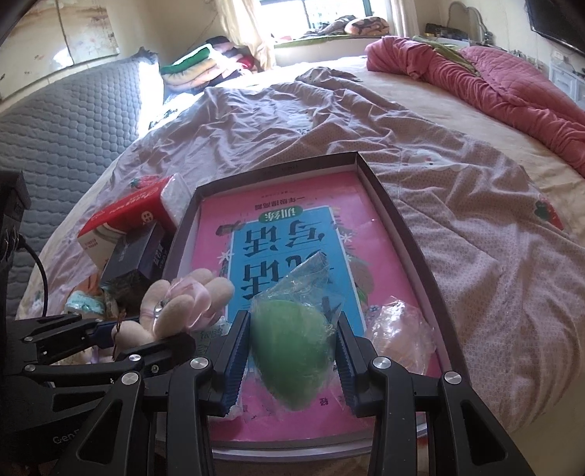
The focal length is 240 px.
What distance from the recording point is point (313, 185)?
0.302 metres

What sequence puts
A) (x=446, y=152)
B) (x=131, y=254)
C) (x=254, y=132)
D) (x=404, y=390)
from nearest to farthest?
(x=404, y=390)
(x=131, y=254)
(x=446, y=152)
(x=254, y=132)

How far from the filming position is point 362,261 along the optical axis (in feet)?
0.690

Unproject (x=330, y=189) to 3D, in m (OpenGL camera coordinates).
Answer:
(0.047, 0.060, -0.290)

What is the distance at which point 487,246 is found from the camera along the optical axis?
184mm

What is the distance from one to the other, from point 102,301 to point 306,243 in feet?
0.834

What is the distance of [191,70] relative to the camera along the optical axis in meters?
1.395

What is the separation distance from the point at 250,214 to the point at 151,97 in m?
1.552

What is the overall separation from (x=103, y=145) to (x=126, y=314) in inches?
39.95

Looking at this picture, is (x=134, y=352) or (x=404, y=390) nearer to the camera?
(x=404, y=390)

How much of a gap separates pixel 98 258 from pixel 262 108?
58.0 centimetres

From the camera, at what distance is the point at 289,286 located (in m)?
0.111

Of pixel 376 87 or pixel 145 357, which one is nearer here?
pixel 145 357

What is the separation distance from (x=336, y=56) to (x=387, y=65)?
1.968 m

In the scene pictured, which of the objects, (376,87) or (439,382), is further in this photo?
(376,87)

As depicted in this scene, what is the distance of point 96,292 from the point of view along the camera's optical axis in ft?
0.826

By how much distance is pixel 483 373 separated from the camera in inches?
4.60

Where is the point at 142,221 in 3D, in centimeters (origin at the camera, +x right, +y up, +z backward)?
(-17.5, 2.2, -24.3)

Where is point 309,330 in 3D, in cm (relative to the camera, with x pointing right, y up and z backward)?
(0.7, -3.9, -9.7)

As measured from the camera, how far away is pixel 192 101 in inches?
47.92

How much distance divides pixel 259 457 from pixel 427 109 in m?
0.694

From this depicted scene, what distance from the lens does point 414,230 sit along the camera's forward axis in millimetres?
223

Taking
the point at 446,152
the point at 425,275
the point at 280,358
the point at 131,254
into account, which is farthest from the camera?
the point at 446,152
